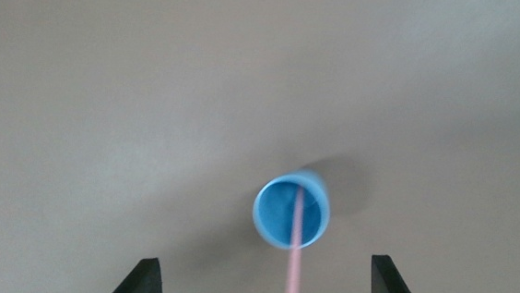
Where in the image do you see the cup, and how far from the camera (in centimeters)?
(277, 223), 43.5 cm

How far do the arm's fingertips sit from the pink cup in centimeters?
The camera can't see the pink cup from here.

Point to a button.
I can't answer that: there isn't a button in the photo.

